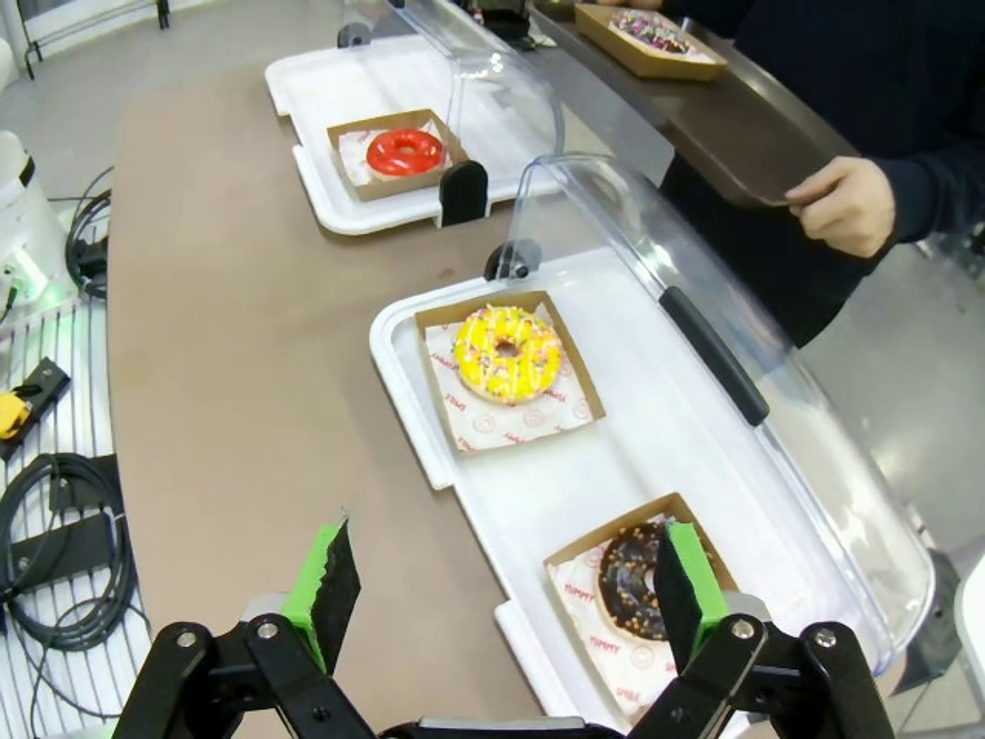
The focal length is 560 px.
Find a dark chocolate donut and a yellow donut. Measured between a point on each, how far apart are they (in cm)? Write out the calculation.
Dark chocolate donut: pixel (631, 553), depth: about 38.6 cm
Yellow donut: pixel (508, 353), depth: about 47.9 cm
Offset across the image: about 17.4 cm
Depth offset = 47.9 - 38.6 = 9.3 cm
Total distance = sqrt(offset across the image^2 + depth offset^2) = sqrt(17.4^2 + 9.3^2) = 19.7 cm
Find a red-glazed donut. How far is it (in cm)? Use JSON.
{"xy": [402, 153], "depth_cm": 60.9}
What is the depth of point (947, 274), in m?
2.33
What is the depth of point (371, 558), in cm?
40.1
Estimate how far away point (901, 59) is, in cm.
36.2
